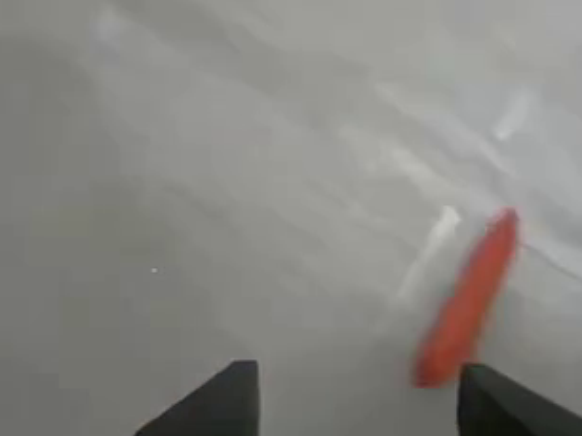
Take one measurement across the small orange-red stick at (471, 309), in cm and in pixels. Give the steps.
Physical span ~ 6.0 cm
Edge pixels: (429, 387), (521, 220)
Span in the image = sqrt((521 - 429)**2 + (387 - 220)**2) = 191 px
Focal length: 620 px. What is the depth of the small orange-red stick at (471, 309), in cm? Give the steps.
Distance = focal length * physical span / span in the image = 620 * 6.0 / 191 = 19.5 cm
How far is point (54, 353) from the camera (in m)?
0.233
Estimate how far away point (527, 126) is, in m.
0.197
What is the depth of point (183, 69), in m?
0.230
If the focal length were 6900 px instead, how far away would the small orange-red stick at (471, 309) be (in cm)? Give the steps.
Distance = focal length * physical span / span in the image = 6900 * 6.0 / 191 = 216.8 cm
